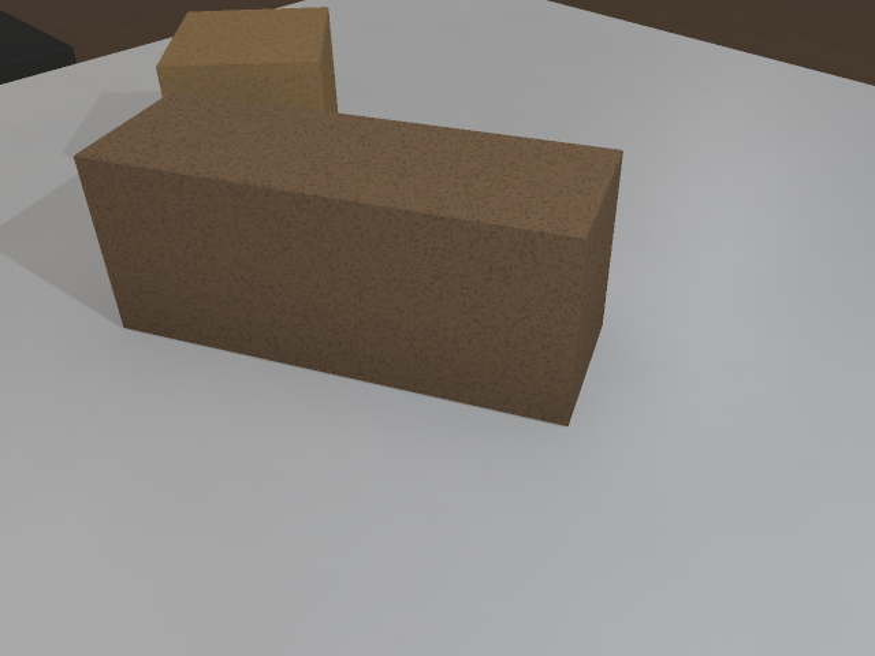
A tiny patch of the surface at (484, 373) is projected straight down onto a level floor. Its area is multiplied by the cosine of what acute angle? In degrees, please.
~90°.
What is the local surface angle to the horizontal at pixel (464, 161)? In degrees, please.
~0°.
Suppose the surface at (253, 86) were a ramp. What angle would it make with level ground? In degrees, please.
~90°.
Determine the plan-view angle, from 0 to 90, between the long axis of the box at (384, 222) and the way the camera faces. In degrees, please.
~70°.
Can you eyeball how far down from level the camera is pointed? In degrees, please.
~37°.
